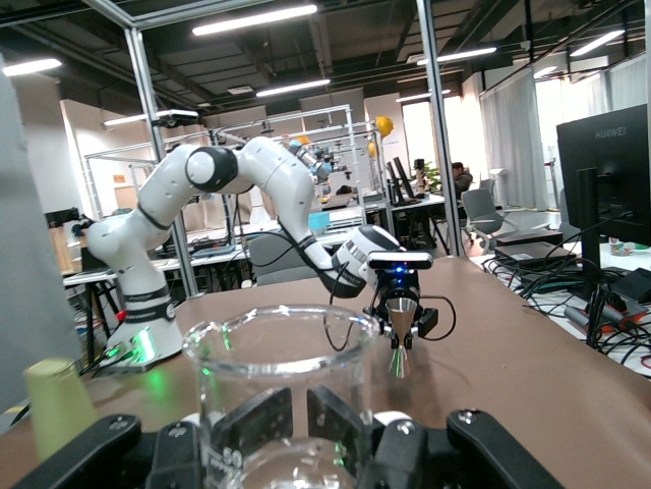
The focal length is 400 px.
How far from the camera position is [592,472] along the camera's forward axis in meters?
0.477

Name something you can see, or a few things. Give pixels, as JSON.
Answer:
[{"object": "beaker", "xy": [276, 378]}]

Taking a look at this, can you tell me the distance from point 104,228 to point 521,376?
95.0cm

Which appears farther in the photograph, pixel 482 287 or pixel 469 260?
pixel 469 260

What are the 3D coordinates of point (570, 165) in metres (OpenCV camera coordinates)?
(0.706, -0.234, 1.136)

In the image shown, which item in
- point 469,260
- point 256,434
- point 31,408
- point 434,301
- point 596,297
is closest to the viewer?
point 256,434

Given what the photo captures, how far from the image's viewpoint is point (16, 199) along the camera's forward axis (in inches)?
64.11

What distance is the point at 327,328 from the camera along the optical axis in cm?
13.5

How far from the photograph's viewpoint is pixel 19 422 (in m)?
0.842

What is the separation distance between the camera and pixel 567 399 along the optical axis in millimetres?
616

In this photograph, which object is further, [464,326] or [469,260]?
[469,260]

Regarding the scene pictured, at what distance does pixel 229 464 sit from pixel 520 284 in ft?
4.176

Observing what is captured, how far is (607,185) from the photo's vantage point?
0.984 metres

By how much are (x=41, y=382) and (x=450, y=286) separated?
1.092 meters

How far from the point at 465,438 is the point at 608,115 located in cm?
113.4

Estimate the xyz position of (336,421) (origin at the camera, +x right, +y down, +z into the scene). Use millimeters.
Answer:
(2, 44, 98)

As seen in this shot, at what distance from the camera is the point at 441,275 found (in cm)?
140.9

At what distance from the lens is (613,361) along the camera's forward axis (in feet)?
2.281
